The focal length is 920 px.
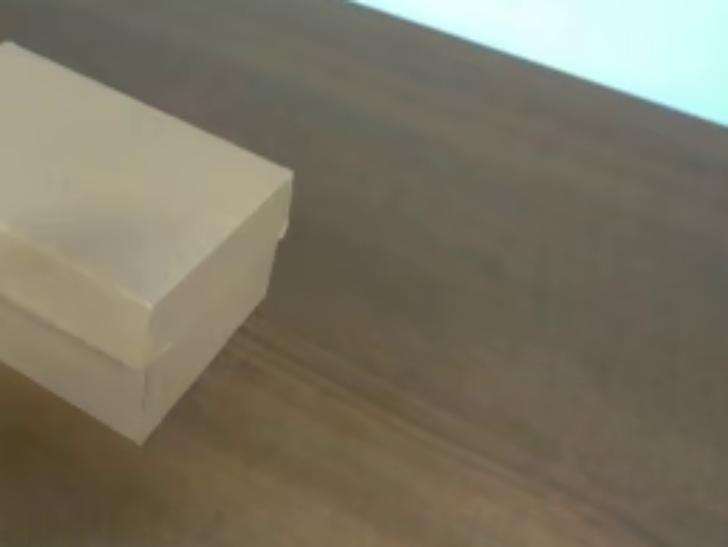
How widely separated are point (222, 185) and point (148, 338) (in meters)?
0.103

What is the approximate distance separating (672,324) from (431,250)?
0.502 feet

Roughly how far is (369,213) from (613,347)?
17.2cm

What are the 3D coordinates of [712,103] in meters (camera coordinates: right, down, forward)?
(0.266, -0.134, 0.805)

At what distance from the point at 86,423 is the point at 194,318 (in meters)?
0.088

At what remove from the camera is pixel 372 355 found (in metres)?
0.553

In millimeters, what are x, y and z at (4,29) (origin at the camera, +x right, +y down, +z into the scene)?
(-290, -199, 707)

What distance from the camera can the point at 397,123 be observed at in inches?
28.53

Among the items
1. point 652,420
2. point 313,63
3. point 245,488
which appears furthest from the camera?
point 313,63

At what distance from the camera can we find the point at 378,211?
2.120 feet

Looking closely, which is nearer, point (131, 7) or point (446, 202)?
point (446, 202)

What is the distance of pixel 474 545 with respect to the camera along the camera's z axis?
0.480 meters

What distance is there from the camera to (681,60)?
792mm

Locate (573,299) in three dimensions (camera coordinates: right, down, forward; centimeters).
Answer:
(12.8, 1.7, 62.6)

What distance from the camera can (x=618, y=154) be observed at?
75.1 centimetres

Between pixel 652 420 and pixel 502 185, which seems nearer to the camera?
pixel 652 420

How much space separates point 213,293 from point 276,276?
4.90 inches

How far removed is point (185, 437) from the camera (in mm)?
480

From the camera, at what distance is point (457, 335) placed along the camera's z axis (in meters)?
0.580

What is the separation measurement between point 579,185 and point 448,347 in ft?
0.672

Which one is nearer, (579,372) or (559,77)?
(579,372)

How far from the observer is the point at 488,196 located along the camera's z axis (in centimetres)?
68.2

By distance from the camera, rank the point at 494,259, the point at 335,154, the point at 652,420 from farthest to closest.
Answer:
1. the point at 335,154
2. the point at 494,259
3. the point at 652,420
